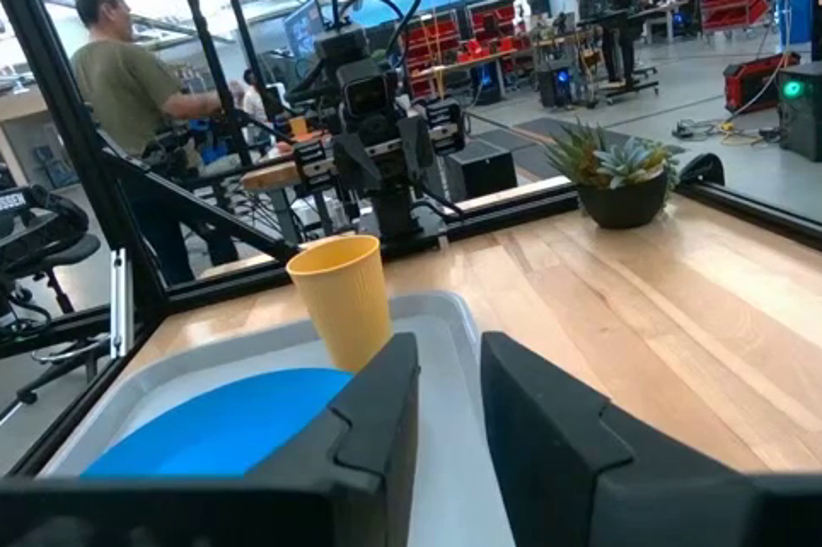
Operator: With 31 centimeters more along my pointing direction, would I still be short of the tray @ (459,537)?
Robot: No.
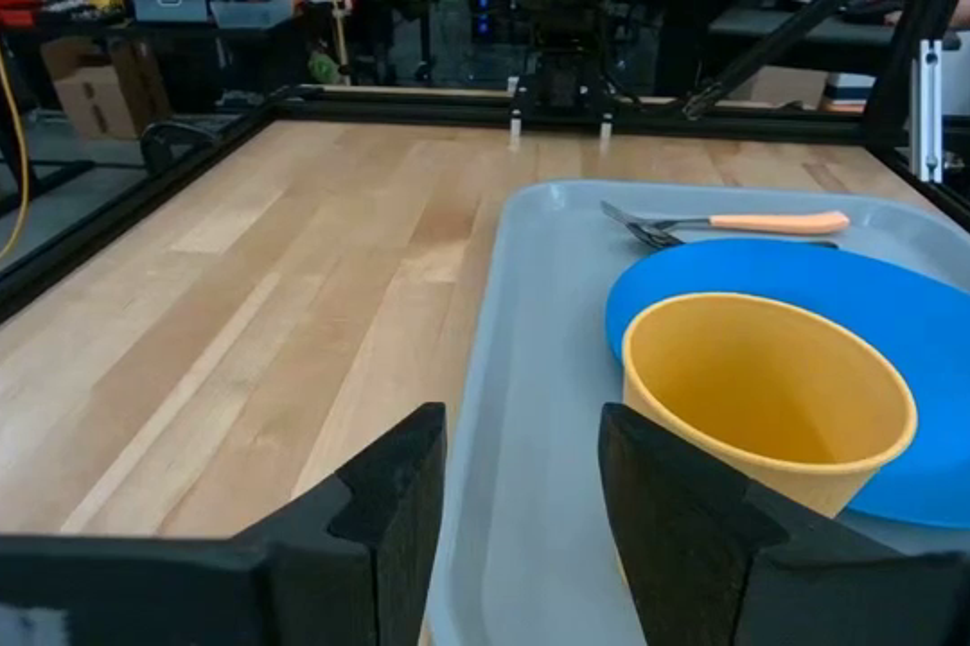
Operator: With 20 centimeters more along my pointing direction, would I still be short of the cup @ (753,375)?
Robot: No.
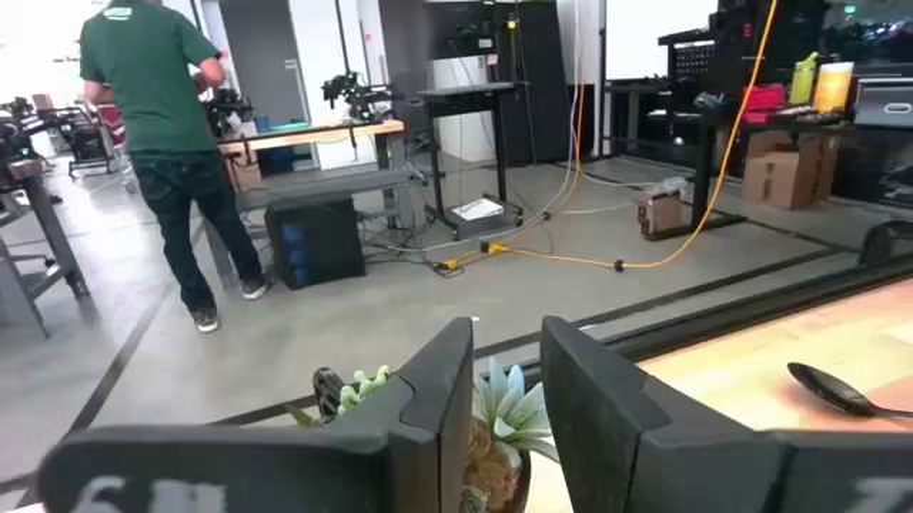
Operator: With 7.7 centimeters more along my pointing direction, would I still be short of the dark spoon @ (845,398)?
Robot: Yes.
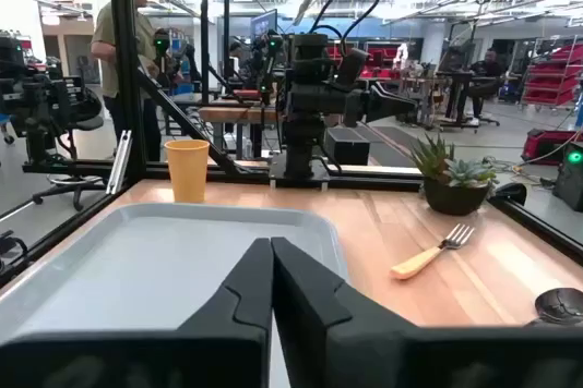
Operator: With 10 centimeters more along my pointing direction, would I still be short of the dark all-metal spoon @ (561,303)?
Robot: Yes.
